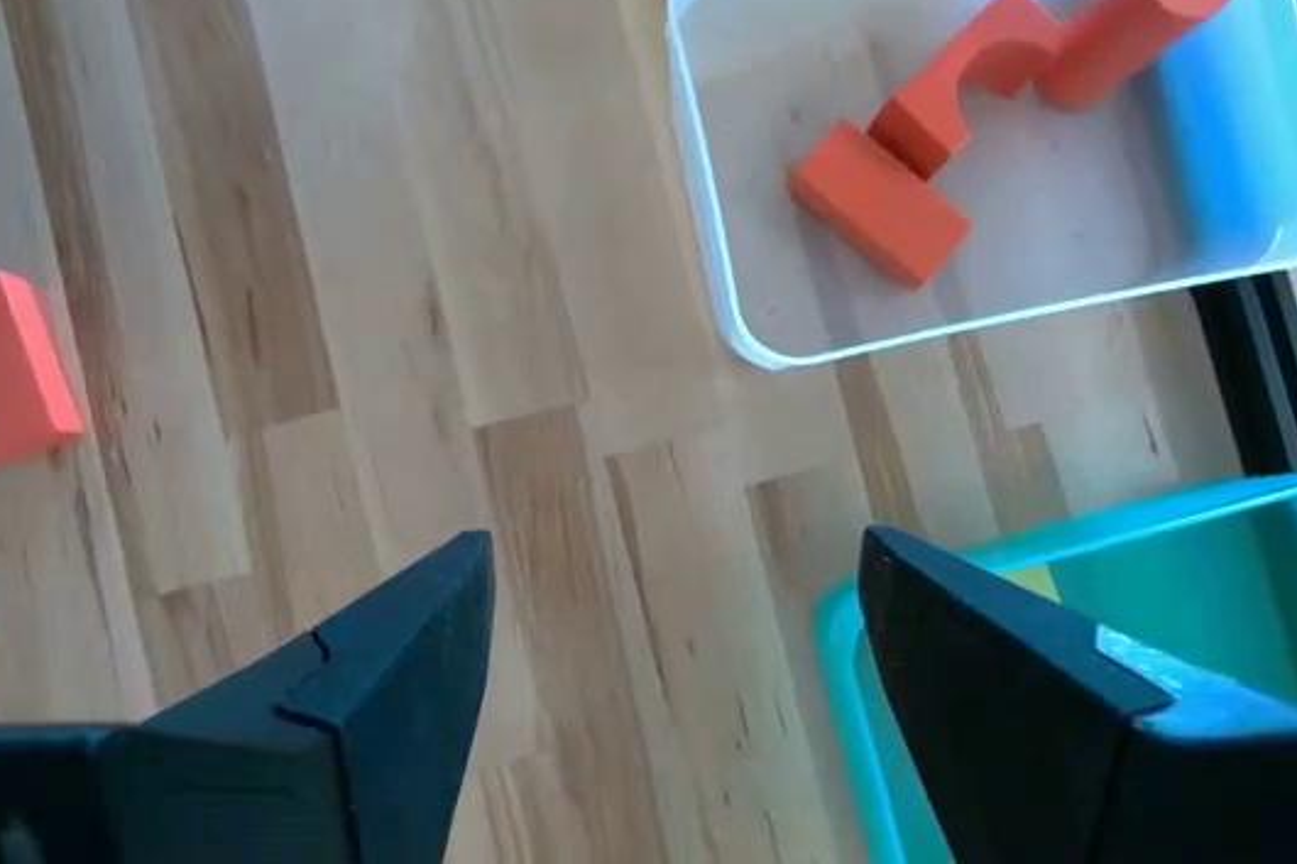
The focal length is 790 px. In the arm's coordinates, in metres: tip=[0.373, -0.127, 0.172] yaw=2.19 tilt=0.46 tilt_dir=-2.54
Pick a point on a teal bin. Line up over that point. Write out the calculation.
Teal bin: pixel (1217, 569)
Spot straight below the gripper: (632, 525)
Gap right in the picture ≈ 0.221 m
Gap up in the picture ≈ -0.015 m
Picture right, in the arm's axes = (cos(yaw), sin(yaw)) = (cos(2.19), sin(2.19)) = (-0.580, 0.814)
Picture up, in the arm's axes = (-sin(yaw), cos(yaw)) = (-0.814, -0.580)
Move = gap right · picture right + gap up · picture up = 0.221 · (-0.580, 0.814) + (-0.015) · (-0.814, -0.580) = (-0.116, 0.189) m
Target = tip + move = (0.373, -0.127) + (-0.116, 0.189) = (0.257, 0.062) m
Length of the move = √((-0.116)² + 0.189²) = 0.222 m
Already lined up (within 0.02 m)? 0.222 ≥ 0.02, so no
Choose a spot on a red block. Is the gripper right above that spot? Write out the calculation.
Red block: pixel (994, 57)
Spot straight below the gripper: (632, 525)
Gap right in the picture ≈ 0.128 m
Gap up in the picture ≈ 0.167 m
Picture right, in the arm's axes = (cos(yaw), sin(yaw)) = (cos(2.19), sin(2.19)) = (-0.580, 0.814)
Picture up, in the arm's axes = (-sin(yaw), cos(yaw)) = (-0.814, -0.580)
Move = gap right · picture right + gap up · picture up = 0.128 · (-0.580, 0.814) + 0.167 · (-0.814, -0.580) = (-0.210, 0.007) m
Target = tip + move = (0.373, -0.127) + (-0.210, 0.007) = (0.163, -0.120) m
Length of the move = √((-0.210)² + 0.007²) = 0.210 m
Lined up (within 0.02 m)? 0.210 ≥ 0.02, so no
